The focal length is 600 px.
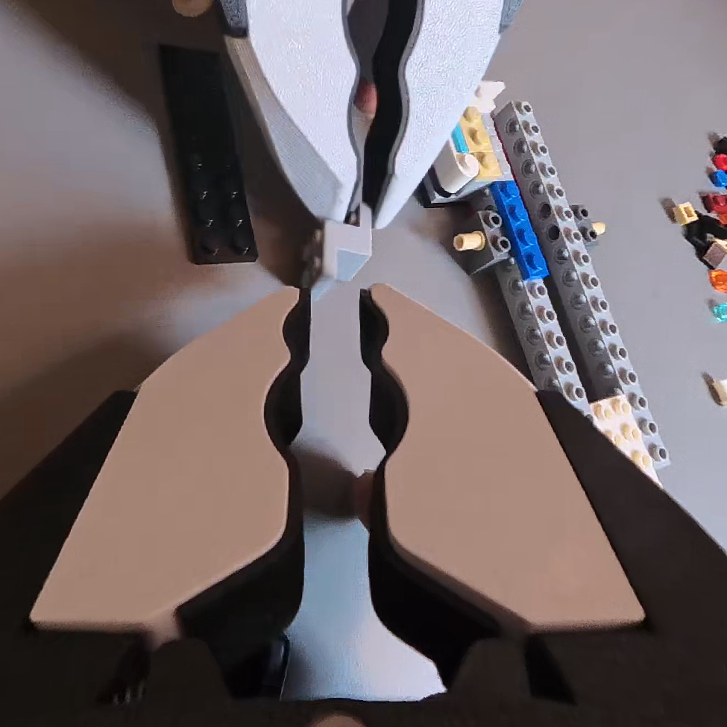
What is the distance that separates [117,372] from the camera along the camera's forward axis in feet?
0.44

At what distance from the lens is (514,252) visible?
0.18 meters

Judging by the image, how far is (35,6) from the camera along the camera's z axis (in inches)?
5.79

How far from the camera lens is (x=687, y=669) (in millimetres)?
62

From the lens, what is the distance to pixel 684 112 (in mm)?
278

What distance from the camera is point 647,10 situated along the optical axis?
0.29 metres

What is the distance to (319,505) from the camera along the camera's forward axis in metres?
0.15

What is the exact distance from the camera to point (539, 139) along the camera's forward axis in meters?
0.20

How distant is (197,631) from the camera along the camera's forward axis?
6.7 centimetres
